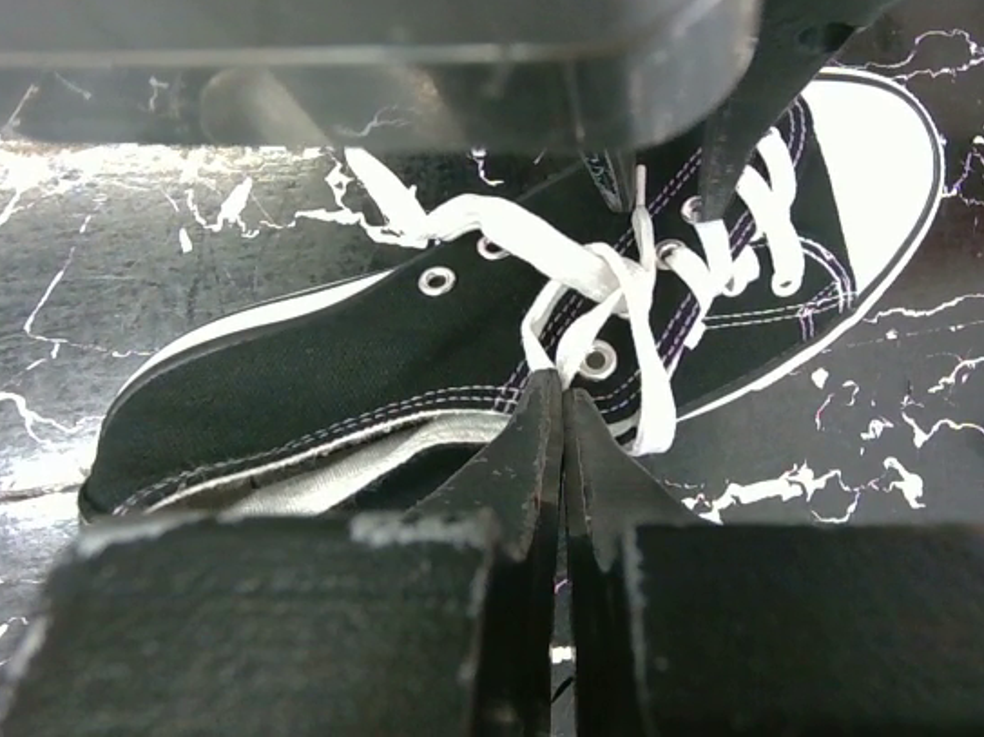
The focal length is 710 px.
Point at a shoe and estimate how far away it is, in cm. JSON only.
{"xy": [299, 401], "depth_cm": 15.1}
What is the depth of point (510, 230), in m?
0.159
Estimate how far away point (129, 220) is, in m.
0.185
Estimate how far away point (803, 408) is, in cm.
24.6
